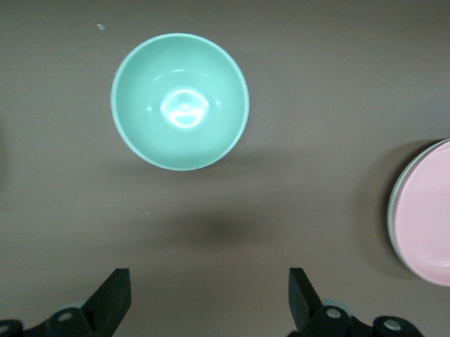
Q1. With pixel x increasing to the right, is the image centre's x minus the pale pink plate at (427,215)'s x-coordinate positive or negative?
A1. negative

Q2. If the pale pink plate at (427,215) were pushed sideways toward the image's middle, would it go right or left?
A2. left

